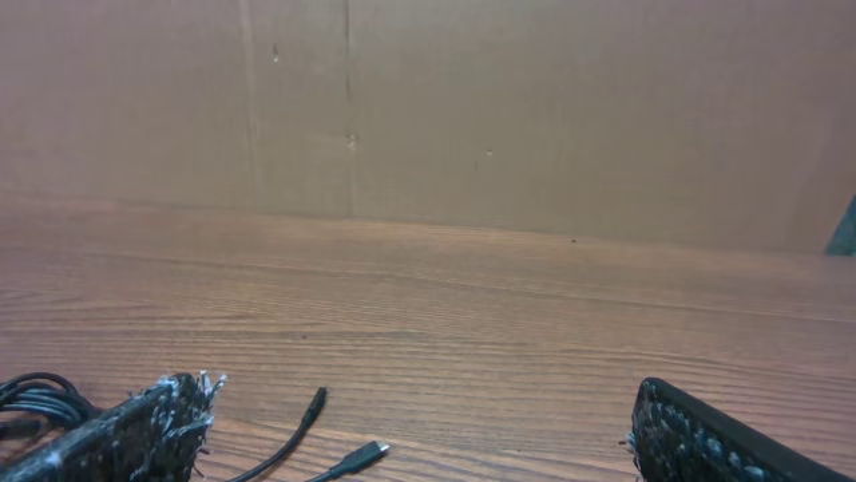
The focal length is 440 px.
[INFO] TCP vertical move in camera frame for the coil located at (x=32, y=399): Down
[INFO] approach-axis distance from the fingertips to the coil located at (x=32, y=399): 14.7 cm
